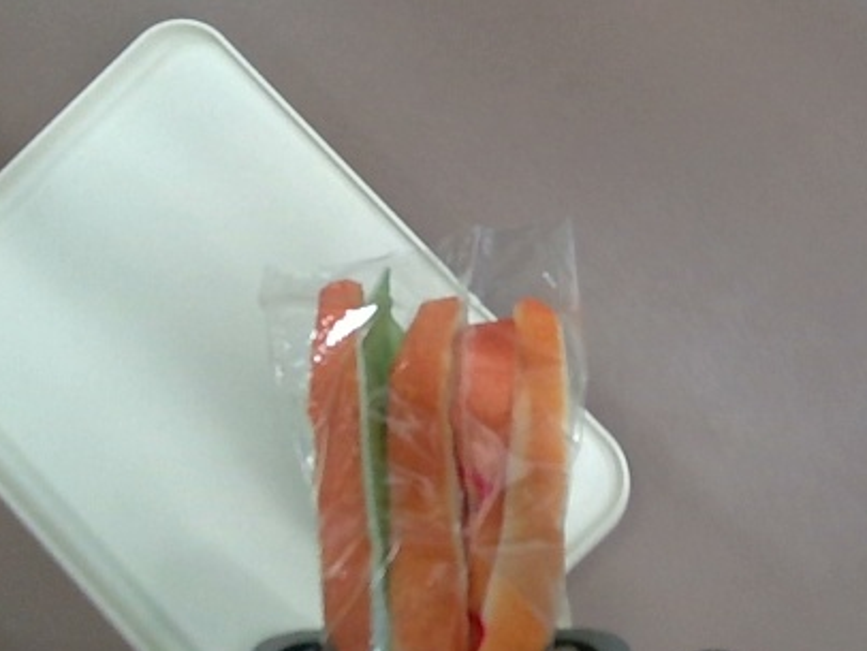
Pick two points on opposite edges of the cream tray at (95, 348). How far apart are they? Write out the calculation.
True size ≈ 27.1 cm
Edge pixels: (28, 525), (371, 192)
Apparent size = √((371 - 28)² + (525 - 192)²) = 478 px
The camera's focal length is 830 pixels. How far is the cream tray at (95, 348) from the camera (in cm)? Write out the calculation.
Depth = focal length · true size / apparent size = 830 · 27.1 / 478 = 47.1 cm
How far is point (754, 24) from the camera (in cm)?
46.1
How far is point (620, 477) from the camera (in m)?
0.448
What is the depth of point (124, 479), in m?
0.460
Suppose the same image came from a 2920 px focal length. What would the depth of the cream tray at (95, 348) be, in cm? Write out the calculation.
Depth = focal length · true size / apparent size = 2920 · 27.1 / 478 = 165.5 cm
